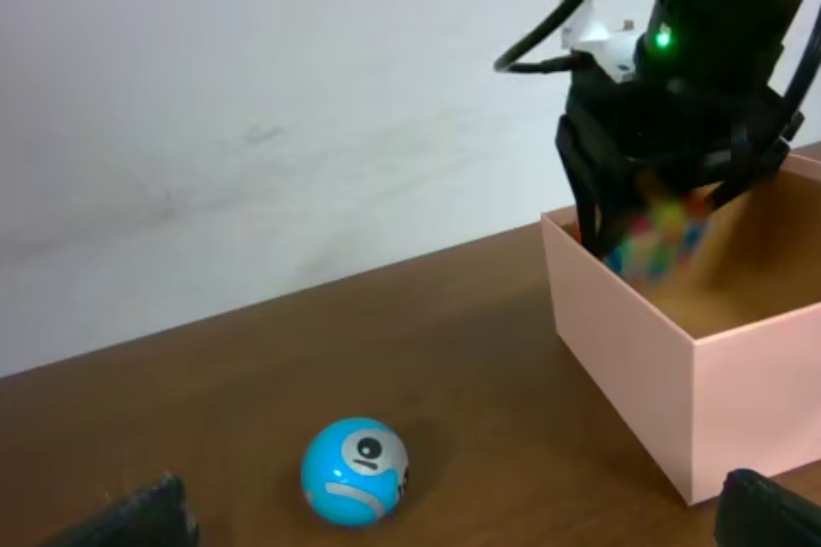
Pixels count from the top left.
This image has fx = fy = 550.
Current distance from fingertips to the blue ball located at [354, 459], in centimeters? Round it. 20
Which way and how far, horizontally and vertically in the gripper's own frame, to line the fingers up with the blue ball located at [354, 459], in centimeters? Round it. 5 left; 13 down
